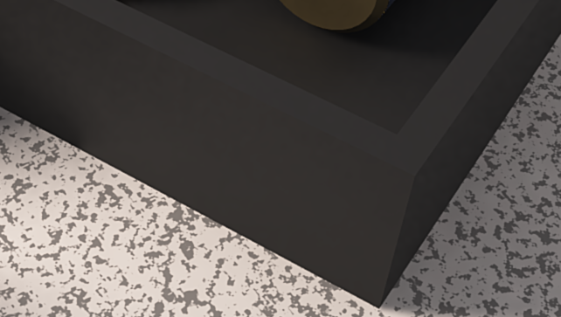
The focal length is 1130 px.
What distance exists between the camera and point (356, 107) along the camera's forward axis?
484 mm

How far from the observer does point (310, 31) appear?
1.685 feet

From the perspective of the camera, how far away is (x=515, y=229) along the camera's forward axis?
45.0 cm

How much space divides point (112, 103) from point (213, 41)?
0.296 ft

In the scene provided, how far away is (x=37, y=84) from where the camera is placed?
444 mm

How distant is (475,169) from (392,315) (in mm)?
84

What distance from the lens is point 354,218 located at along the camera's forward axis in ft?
1.290

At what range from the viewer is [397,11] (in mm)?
528

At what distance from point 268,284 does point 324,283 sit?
0.069ft

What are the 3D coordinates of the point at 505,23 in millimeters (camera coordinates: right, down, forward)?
(83, -50, 418)

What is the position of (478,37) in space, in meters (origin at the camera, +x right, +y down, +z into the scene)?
(0.072, -0.044, 0.411)

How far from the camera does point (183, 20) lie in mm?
511

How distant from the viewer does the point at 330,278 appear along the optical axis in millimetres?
423

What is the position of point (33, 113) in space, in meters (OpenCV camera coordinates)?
(-0.100, -0.018, 0.459)

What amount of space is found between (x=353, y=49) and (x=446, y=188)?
100mm

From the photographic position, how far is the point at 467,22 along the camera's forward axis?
52.8 cm
